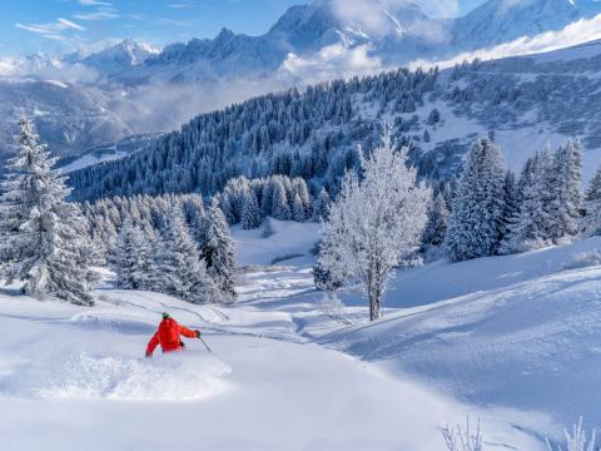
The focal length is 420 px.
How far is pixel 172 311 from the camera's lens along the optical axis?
87.4 feet

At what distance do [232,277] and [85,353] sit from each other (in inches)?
1424

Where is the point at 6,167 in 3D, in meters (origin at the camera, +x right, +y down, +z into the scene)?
(-13.97, -2.78, 20.48)

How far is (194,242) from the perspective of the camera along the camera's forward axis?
41.3 metres

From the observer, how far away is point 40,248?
22.0 metres

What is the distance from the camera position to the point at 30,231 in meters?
21.6

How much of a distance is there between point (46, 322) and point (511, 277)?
25.6 m

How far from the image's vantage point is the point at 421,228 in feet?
60.4

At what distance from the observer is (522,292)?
1099 centimetres

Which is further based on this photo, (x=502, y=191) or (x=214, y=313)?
(x=502, y=191)

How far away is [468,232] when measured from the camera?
38.3 m

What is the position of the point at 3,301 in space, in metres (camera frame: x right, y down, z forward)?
(-11.47, 2.93, 16.60)

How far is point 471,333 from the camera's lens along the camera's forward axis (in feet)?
33.0

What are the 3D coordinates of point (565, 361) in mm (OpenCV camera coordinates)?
(4738, 2428, 7340)

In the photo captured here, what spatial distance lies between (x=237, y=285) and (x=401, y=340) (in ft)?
156

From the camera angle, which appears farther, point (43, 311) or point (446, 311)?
point (43, 311)

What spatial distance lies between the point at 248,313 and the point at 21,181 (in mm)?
17673

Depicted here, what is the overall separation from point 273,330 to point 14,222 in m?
14.7

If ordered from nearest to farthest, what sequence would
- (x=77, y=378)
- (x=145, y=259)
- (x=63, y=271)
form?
(x=77, y=378)
(x=63, y=271)
(x=145, y=259)

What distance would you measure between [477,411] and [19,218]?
23211mm

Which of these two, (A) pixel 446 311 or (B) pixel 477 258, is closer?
(A) pixel 446 311

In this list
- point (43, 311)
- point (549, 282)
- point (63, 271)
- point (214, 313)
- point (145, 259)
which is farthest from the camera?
point (145, 259)

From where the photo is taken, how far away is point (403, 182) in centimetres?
1764
